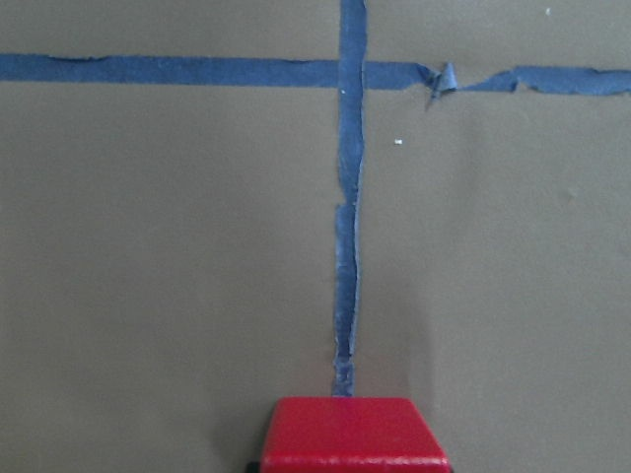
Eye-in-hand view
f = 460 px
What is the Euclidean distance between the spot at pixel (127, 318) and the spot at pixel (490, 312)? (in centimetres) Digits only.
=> 13.3
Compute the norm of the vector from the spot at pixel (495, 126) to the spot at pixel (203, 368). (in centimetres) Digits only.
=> 13.9
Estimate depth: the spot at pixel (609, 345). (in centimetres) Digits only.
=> 16.9
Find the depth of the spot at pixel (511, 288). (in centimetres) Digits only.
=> 16.9
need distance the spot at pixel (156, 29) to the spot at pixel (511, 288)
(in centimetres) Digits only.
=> 16.1
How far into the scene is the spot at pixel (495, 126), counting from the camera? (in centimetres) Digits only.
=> 16.8
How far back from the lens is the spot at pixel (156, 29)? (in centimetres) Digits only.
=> 16.6
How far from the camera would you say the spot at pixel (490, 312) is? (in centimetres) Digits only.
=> 16.9
